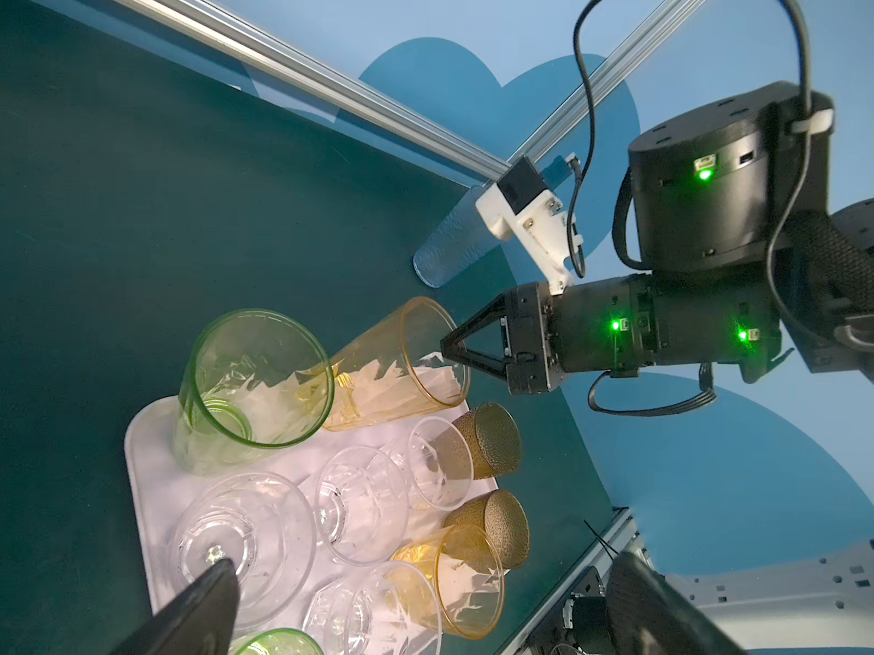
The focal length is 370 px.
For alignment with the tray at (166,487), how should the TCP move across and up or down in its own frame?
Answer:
left 0.193 m; down 0.122 m
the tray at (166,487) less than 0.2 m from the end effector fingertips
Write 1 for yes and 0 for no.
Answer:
0
